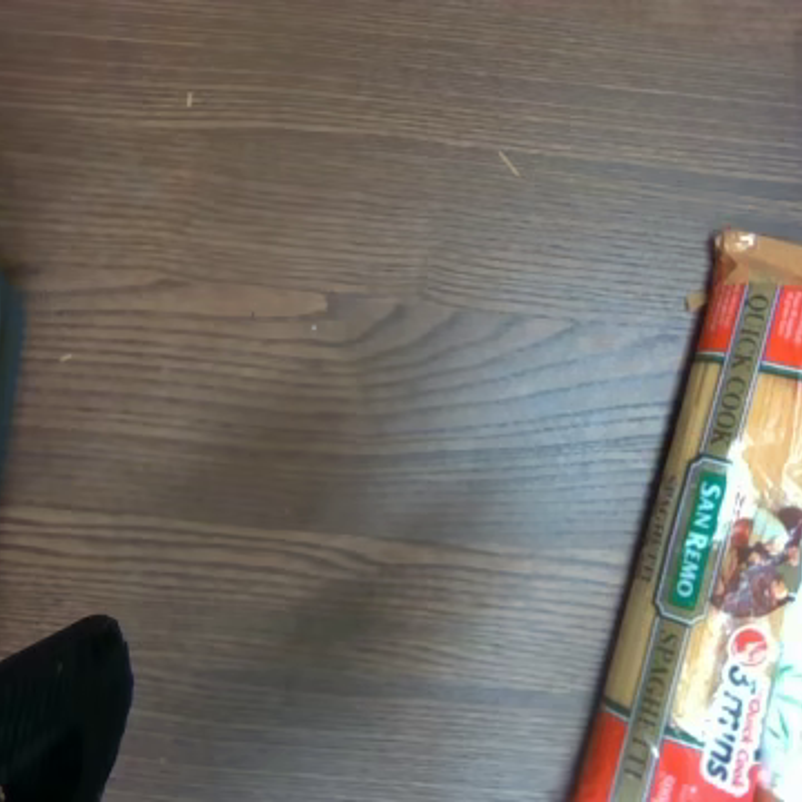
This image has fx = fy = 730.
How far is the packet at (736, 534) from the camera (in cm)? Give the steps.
True span ≈ 7.3 cm
Edge pixels: (651, 513), (800, 551)
Span in the image = √((800 − 651)² + (551 − 513)²) = 154 px
Depth = focal length × true span ÷ span in the image = 730 × 7.3 ÷ 154 = 34.6 cm
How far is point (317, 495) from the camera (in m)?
0.374
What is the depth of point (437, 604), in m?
0.374
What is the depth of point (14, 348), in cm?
36.8
